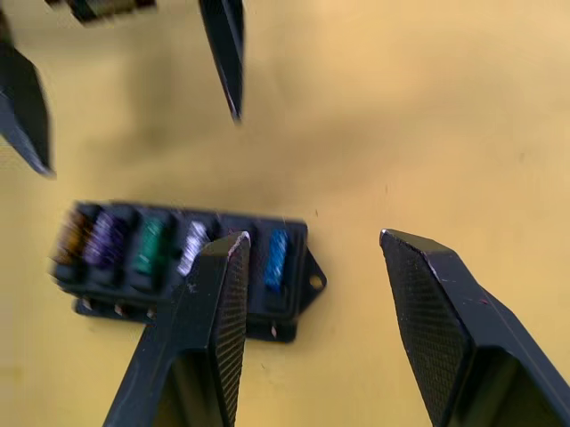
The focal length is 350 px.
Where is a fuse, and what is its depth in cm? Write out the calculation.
Pixel: (280, 239)
Edge pixels: (271, 288), (280, 229)
Size in pixels = sqrt((280 - 271)^2 + (288 - 229)^2) = 60 px
Real size ≈ 2.2 cm
Distance = focal length * real size / size in pixels = 350 * 2.2 / 60 = 12.8 cm
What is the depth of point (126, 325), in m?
0.152
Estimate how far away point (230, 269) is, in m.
0.074
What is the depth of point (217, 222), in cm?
13.7
